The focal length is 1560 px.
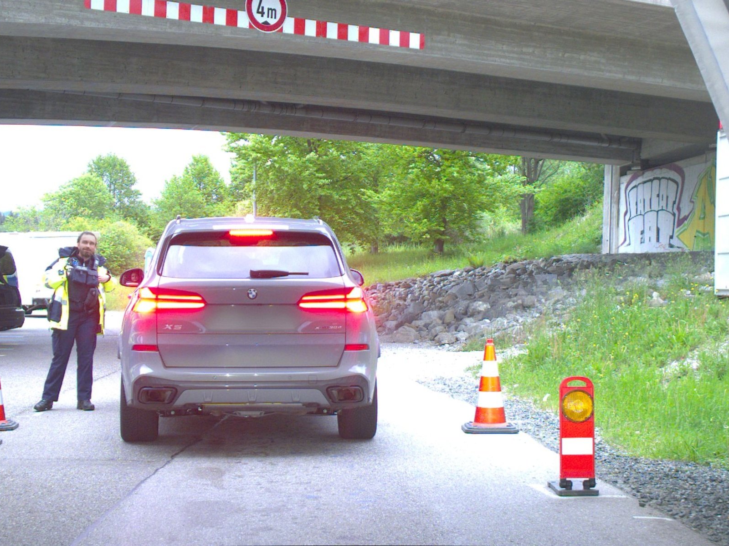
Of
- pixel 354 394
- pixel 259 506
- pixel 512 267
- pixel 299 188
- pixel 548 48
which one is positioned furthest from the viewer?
pixel 299 188

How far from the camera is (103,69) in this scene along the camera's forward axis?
27917mm

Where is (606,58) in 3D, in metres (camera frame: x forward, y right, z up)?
(27.56, 4.27, 3.77)

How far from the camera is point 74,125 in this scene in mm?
34060

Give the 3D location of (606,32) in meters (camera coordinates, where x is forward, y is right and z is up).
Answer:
(27.56, 4.26, 4.22)

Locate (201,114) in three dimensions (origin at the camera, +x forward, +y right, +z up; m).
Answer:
(34.65, -3.63, 3.51)

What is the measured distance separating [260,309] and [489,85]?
22029 mm

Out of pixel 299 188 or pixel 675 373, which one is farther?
pixel 299 188

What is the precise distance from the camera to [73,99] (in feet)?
108

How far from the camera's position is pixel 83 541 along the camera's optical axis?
26.5ft

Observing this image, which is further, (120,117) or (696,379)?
(120,117)

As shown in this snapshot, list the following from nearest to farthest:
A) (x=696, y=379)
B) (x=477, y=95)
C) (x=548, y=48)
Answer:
(x=696, y=379) < (x=548, y=48) < (x=477, y=95)

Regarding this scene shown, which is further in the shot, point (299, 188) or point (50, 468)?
point (299, 188)

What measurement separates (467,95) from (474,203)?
1712 centimetres

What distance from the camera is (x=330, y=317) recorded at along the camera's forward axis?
1133cm

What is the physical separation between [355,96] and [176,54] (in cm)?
396

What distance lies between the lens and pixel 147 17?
22.7 metres

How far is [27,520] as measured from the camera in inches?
340

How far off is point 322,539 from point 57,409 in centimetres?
698

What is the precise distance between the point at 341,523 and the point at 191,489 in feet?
5.20

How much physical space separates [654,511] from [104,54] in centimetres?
2045

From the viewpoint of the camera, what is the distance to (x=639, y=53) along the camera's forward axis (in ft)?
92.0

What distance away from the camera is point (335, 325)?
11324 millimetres
